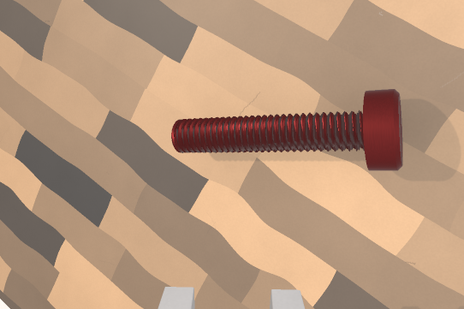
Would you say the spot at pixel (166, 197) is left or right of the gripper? left
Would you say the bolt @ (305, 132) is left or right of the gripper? right
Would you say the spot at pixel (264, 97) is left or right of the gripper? right
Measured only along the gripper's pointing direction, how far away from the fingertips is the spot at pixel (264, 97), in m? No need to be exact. 0.09 m
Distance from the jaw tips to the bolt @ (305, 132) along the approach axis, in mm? 60 mm
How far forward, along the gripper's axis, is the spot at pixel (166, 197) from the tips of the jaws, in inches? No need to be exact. 4 in
